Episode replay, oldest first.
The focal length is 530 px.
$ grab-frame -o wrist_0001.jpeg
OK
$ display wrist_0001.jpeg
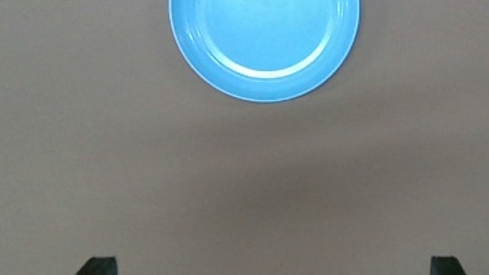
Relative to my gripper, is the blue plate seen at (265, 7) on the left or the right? Left
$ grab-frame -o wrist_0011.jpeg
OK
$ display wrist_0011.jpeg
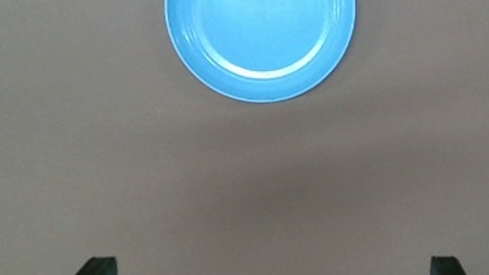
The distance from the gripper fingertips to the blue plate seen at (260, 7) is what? 42 centimetres
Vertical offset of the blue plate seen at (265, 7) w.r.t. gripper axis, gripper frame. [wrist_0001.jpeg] Up 9 centimetres
